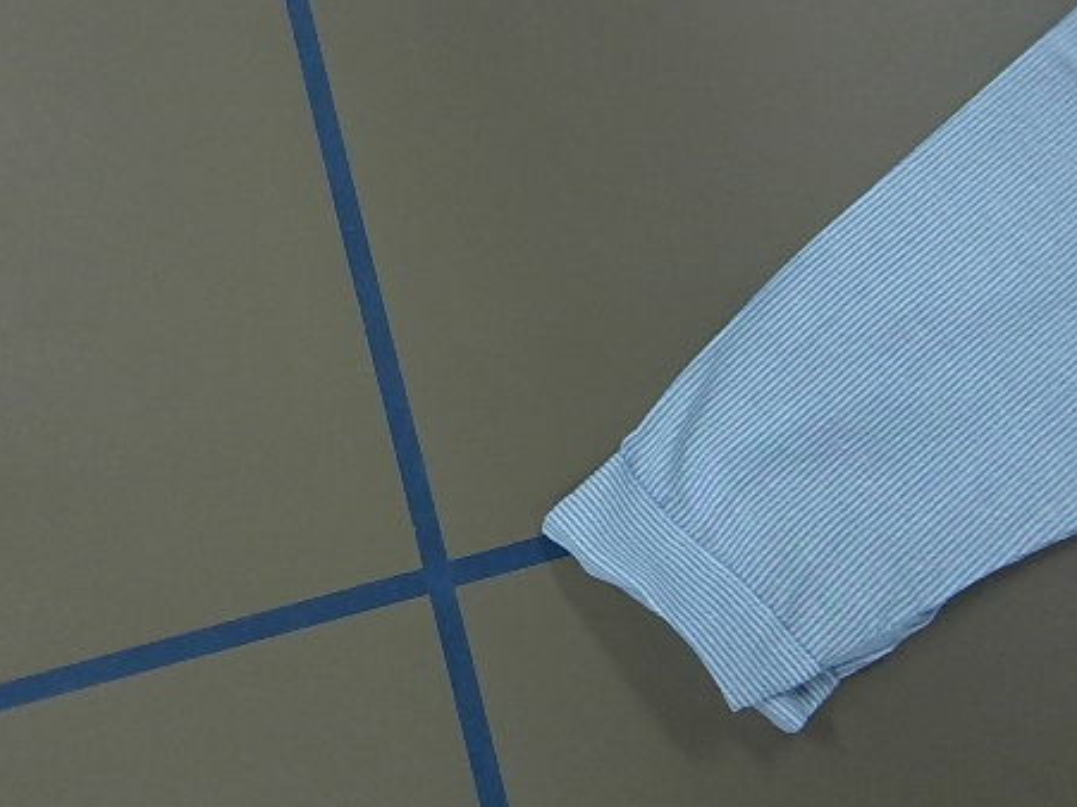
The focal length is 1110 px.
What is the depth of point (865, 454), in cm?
41.7
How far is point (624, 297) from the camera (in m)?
0.44
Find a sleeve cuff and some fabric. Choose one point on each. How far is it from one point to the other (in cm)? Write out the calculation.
Sleeve cuff: at (610, 524), depth ~ 41.2 cm
Fabric: at (1001, 356), depth ~ 42.0 cm
Difference in the image plane ~ 16.1 cm
Depth difference = 42.0 - 41.2 = 0.8 cm
Straight-line distance = sqrt(difference in the image plane**2 + depth difference**2) = sqrt(16.1**2 + 0.8**2) = 16.1 cm
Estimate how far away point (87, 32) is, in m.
0.49
